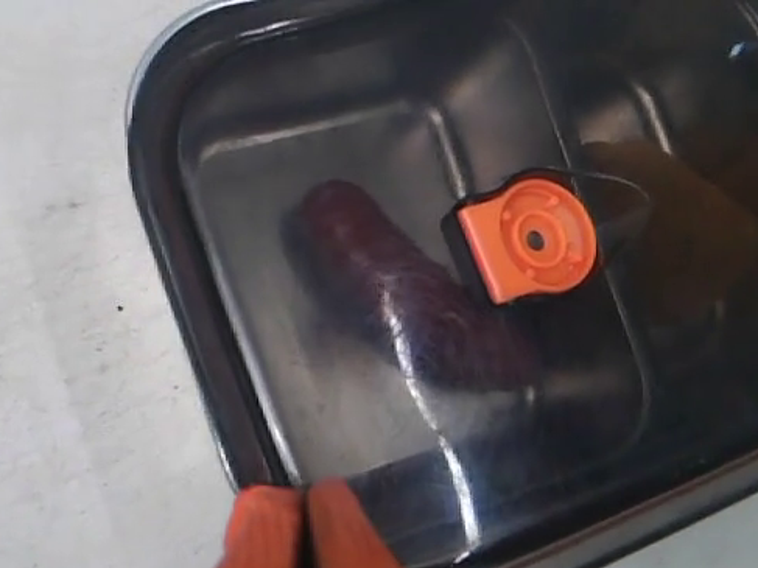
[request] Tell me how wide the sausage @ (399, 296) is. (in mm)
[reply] approximately 35 millimeters
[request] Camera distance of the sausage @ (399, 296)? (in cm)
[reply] approximately 24.0 centimeters
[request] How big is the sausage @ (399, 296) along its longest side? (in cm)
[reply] approximately 9.1 centimeters
